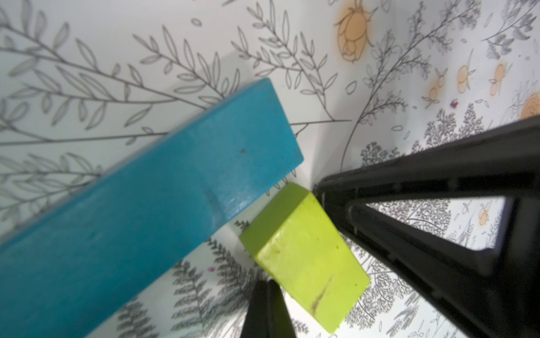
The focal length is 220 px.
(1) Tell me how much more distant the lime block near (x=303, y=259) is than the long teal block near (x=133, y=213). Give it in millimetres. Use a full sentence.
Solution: Taking the long teal block near (x=133, y=213) as the reference, the lime block near (x=303, y=259) is farther away by 29 millimeters.
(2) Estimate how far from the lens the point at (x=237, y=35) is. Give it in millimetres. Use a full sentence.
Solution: From where the picture was taken, the point at (x=237, y=35) is about 73 millimeters away.
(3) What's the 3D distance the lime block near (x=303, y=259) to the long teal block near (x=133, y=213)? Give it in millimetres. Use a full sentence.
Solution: The vector from the lime block near (x=303, y=259) to the long teal block near (x=133, y=213) has a length of 58 millimeters.
